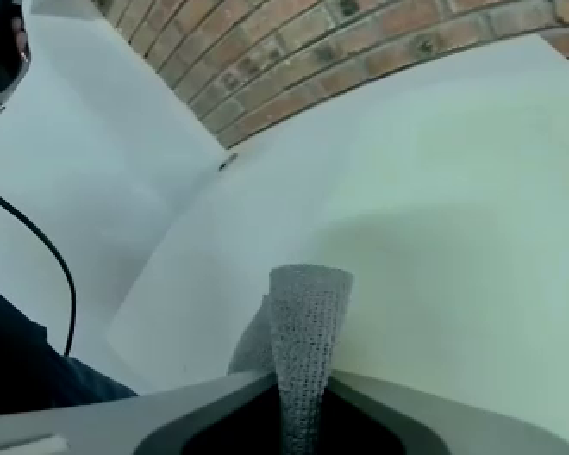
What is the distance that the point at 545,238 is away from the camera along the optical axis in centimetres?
13.8

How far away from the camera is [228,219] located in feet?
1.514

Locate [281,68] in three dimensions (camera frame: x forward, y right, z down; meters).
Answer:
(0.525, -0.009, -0.350)

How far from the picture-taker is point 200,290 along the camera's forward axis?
0.374 metres

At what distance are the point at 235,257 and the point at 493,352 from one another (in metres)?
0.321

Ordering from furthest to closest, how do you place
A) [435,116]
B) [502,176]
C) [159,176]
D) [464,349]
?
[159,176] > [435,116] > [502,176] > [464,349]

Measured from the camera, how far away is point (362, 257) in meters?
0.234

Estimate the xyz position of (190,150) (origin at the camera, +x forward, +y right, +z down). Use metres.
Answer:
(0.727, -0.273, -0.224)

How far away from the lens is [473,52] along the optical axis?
334mm

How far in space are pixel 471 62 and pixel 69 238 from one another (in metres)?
0.855

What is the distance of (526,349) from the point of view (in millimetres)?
111

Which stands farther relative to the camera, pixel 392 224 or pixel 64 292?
pixel 64 292

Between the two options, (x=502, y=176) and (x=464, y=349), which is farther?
(x=502, y=176)

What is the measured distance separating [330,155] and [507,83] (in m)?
0.270

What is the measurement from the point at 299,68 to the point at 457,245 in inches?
19.55

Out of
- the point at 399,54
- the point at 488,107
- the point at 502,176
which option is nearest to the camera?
the point at 502,176

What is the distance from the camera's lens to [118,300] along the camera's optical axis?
1.862 ft

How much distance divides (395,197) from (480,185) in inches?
3.28

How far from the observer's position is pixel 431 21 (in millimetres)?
341

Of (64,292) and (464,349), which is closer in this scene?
(464,349)

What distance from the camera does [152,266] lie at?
56.9 cm

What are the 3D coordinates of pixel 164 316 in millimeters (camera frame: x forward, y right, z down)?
(399, -200, 145)

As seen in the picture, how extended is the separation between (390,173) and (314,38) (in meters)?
0.357
